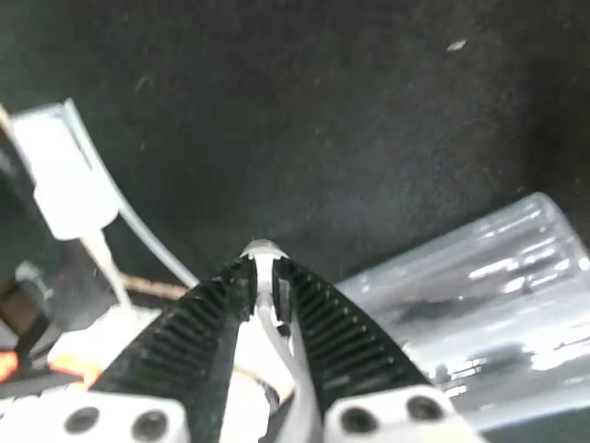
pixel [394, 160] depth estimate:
139 mm.
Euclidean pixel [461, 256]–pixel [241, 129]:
92 mm.
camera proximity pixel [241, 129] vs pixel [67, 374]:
Pixel [241, 129].
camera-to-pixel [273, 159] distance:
143 mm.
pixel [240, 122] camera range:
138 mm.
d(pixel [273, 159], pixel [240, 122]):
17 mm.
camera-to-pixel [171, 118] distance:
140 mm.
